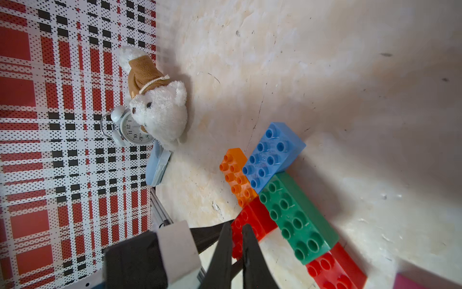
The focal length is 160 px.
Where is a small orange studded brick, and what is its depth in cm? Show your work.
Pixel: (234, 160)
Edge pixels: (227, 151), (251, 200)
Span in pixels = sqrt((251 - 227)^2 + (200 - 151)^2) = 55 px
True span ≈ 6.1 cm
Depth = focal length * true span / span in pixels = 160 * 6.1 / 55 = 17.7 cm
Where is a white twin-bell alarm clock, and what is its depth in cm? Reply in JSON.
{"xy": [127, 133], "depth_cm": 48.1}
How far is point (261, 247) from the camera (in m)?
0.217
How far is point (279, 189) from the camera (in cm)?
14.5
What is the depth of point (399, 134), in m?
0.113
